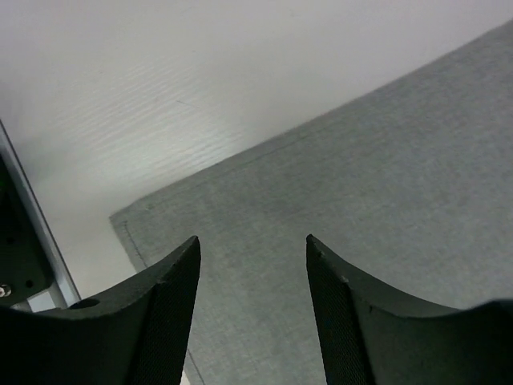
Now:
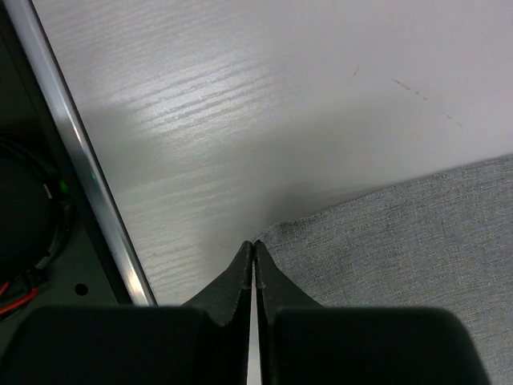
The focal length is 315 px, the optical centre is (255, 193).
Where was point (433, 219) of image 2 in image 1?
[219, 175]
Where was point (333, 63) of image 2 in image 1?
[142, 98]
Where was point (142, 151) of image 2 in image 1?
[46, 160]
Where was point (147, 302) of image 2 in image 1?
on the gripper
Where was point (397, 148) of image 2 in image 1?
[187, 137]
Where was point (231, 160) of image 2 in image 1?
[95, 158]
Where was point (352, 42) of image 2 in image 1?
[150, 86]
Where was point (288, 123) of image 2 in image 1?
[123, 133]
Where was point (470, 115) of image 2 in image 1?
[225, 112]
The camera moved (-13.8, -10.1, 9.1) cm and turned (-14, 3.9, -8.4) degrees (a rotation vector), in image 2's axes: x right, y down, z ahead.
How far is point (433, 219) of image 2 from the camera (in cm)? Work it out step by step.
In image 1: (219, 175)
Lens distortion: small
Corrected for the turn = (219, 175) rotated by (14, -3.9, 8.4) degrees = (204, 88)
Parallax in x = 204 - 433 = -229 px
Pixels from centre = 204 - 255 = -51 px
Depth = (focal length × move right - pixels from centre × move ahead) / parallax = (315 × (-13.8) - (-51) × 9.1) / (-229) = (-4347 - (-464.1)) / (-229) = -3882.9 / (-229) = 17.0 cm
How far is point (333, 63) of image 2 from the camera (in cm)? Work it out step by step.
In image 1: (142, 98)
Lens distortion: small
Corrected for the turn = (142, 98) rotated by (14, -3.9, 8.4) degrees = (125, -19)
Parallax in x = 125 - 333 = -208 px
Pixels from centre = 125 - 255 = -130 px
Depth = (focal length × move right - pixels from centre × move ahead) / parallax = (315 × (-13.8) - (-130) × 9.1) / (-208) = (-4347 - (-1183)) / (-208) = -3164 / (-208) = 15.2 cm
